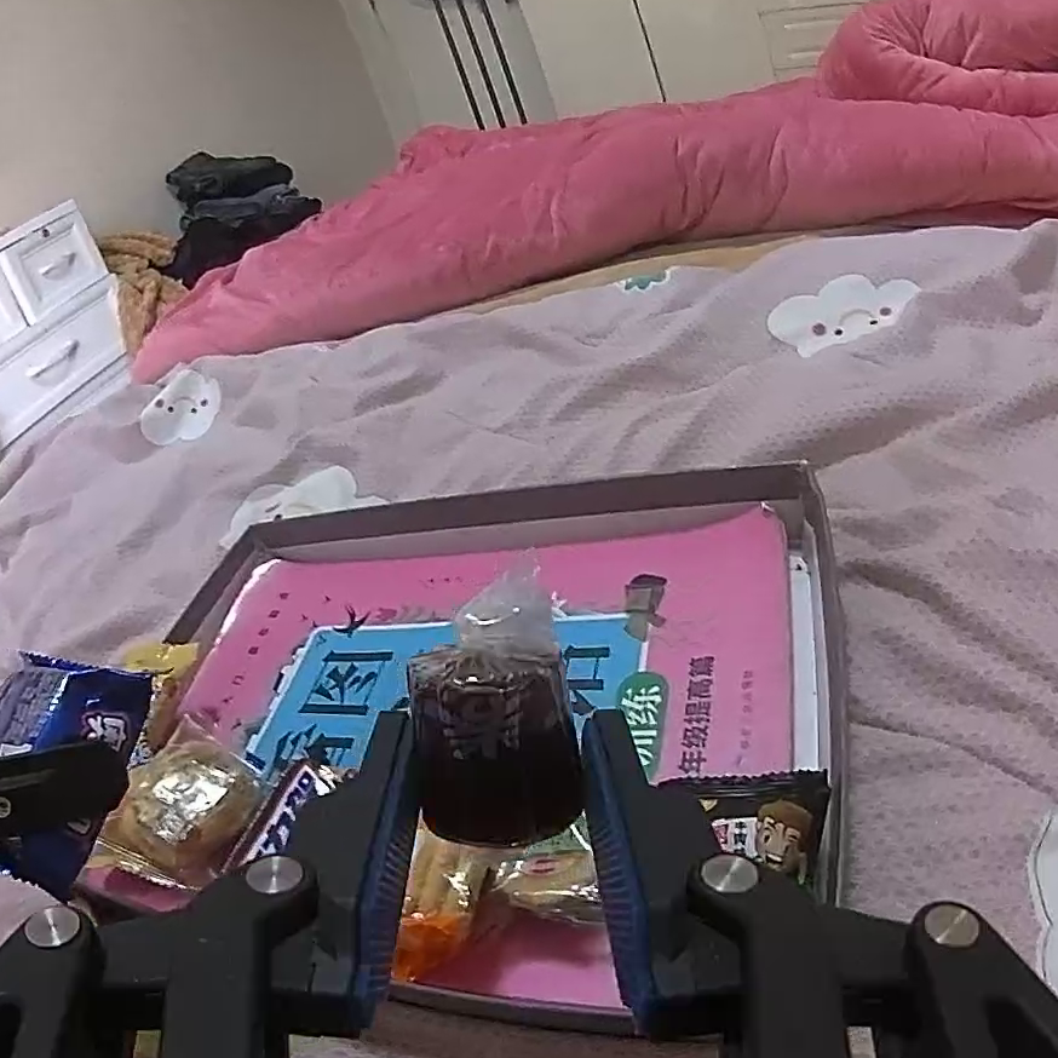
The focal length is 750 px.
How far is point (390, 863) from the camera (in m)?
0.087
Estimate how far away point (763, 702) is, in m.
0.245
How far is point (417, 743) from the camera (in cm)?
11.1
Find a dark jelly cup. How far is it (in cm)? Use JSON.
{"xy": [496, 760], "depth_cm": 10.8}
